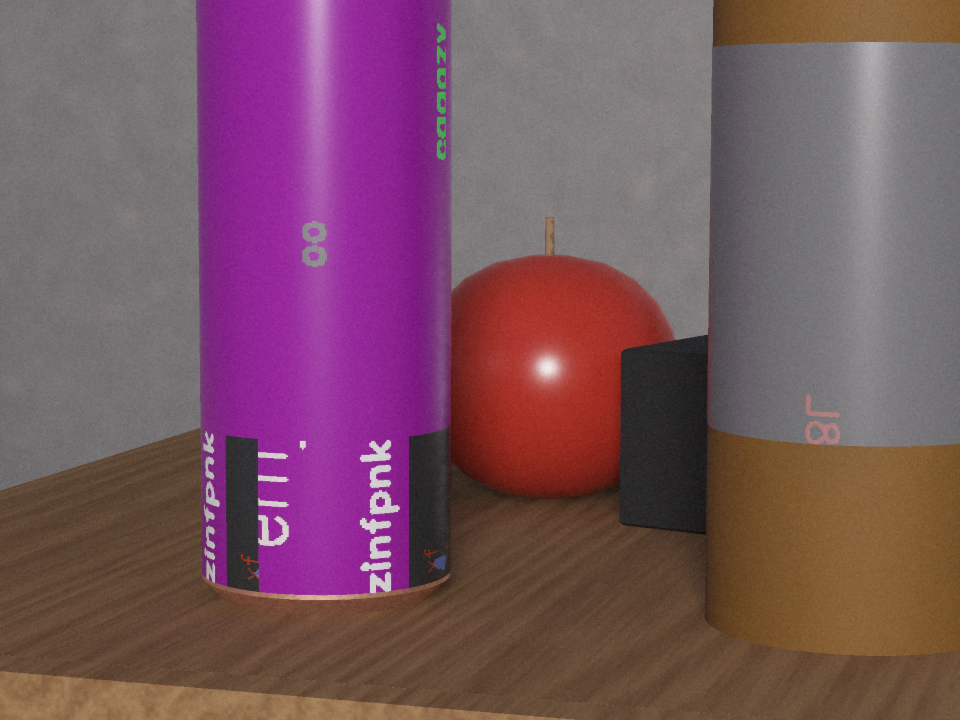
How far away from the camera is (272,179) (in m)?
0.441

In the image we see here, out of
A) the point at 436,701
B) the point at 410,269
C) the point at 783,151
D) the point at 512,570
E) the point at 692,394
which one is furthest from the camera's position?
the point at 692,394

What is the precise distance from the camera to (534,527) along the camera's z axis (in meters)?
0.552

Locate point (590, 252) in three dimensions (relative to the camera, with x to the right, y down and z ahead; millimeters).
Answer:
(176, -171, 3527)

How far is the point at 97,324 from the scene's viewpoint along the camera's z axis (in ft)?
12.525

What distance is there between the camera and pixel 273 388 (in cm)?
44.5

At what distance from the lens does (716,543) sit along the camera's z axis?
43.9cm

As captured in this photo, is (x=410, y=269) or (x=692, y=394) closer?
(x=410, y=269)

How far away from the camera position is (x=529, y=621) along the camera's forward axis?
44.8 centimetres

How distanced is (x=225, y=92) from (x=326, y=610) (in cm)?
10.7

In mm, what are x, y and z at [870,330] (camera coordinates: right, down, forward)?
(73, -5, 413)

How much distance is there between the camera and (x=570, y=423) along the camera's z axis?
562mm

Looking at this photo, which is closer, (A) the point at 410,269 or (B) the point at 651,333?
(A) the point at 410,269

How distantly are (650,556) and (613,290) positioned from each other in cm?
8.7

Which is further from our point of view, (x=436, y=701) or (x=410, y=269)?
(x=410, y=269)

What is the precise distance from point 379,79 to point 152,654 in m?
0.121

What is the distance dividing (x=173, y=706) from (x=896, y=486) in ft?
0.458

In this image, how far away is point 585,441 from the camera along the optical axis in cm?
56.5

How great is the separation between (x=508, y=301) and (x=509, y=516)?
0.181 ft

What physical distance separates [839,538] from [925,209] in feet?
0.209

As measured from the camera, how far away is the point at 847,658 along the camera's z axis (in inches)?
16.44

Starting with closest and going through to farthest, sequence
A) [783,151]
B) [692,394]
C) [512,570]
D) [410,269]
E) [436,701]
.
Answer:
[436,701], [783,151], [410,269], [512,570], [692,394]

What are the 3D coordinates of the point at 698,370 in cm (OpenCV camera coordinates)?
(5.3, 0.3, 53.9)
